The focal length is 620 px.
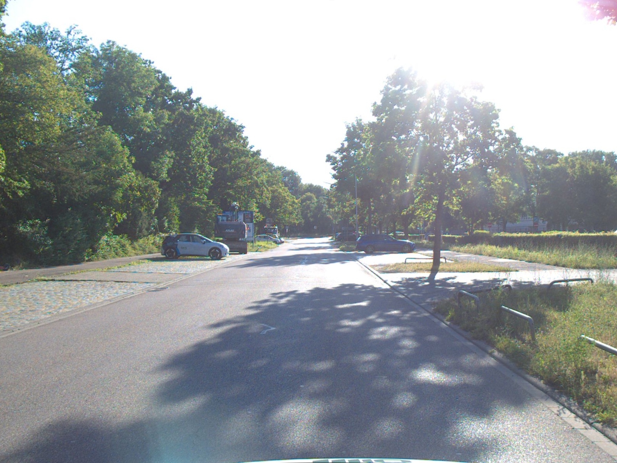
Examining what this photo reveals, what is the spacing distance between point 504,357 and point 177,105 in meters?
54.6

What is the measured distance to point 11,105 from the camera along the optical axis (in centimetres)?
2776

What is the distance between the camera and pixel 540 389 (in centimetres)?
622

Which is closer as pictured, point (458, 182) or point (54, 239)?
point (458, 182)

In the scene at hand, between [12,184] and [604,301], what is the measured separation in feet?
71.3

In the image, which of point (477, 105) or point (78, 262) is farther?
point (78, 262)

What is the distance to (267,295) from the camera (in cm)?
1570

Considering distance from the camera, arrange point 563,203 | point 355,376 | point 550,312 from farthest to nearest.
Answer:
point 563,203, point 550,312, point 355,376

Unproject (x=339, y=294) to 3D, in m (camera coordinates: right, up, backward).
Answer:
(0.80, -1.55, -15.94)

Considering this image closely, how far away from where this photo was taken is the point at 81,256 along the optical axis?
32.4 m

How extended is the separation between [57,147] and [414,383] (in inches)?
1075

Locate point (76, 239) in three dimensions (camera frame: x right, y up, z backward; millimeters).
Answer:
(-11582, -395, -31515)

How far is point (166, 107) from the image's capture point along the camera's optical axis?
187 feet

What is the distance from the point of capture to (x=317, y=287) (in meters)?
18.4

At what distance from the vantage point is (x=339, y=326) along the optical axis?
1032 cm

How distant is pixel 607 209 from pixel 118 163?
5061cm

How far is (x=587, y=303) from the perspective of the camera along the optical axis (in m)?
12.3

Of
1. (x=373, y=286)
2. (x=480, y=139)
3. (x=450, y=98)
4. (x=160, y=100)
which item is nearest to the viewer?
(x=373, y=286)

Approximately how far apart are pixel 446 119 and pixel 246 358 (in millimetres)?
19019

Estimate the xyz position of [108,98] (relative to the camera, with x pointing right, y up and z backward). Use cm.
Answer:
(-1534, 975, -4838)

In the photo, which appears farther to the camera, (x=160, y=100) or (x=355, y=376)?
(x=160, y=100)

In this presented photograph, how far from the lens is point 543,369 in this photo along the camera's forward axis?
6.52m

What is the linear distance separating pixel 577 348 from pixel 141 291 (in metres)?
13.8
